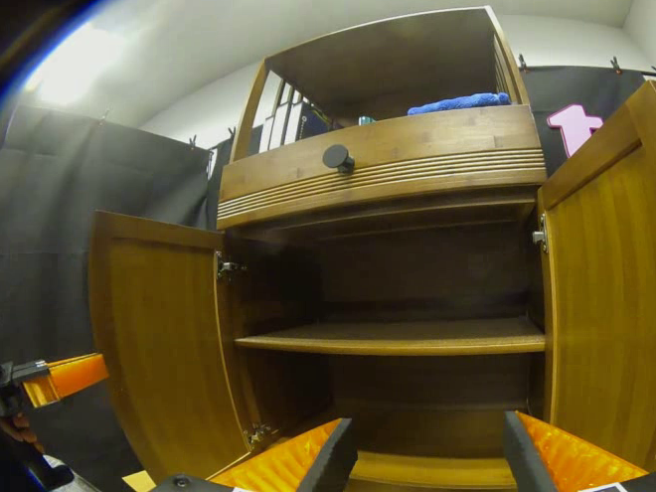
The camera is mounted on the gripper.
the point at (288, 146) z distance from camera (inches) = 23
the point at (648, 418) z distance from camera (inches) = 4
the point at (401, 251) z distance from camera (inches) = 37
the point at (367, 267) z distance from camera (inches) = 38
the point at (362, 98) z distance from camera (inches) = 39
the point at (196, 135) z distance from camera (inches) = 74
